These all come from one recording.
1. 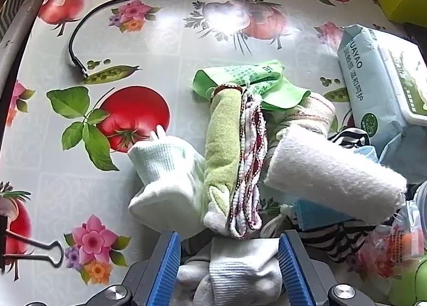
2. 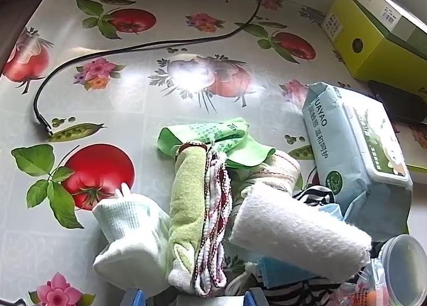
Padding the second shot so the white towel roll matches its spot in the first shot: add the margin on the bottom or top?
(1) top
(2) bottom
2
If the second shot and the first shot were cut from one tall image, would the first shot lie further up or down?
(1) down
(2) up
1
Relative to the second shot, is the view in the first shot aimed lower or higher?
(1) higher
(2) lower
2
